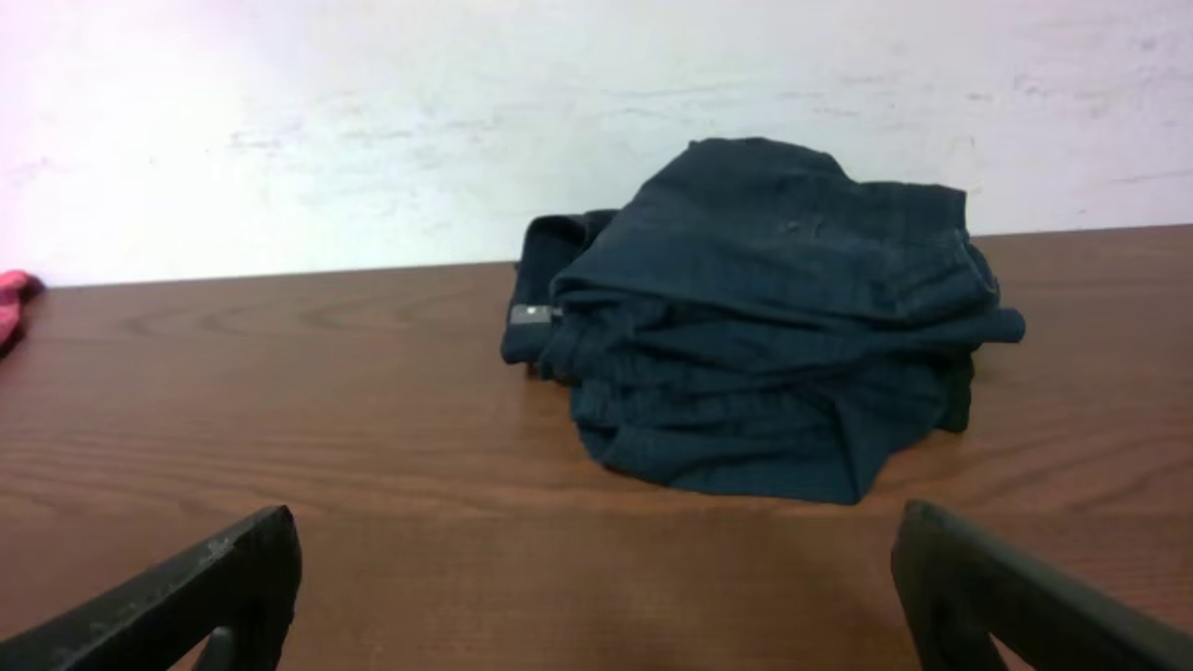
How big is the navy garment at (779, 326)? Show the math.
Actual size ≈ 31.7 cm
Edges: (520, 269), (971, 369)
Size in the image = √((971 - 520)² + (369 - 269)²) = 462 px
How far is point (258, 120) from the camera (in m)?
0.588
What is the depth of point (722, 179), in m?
0.486
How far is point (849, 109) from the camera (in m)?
0.528
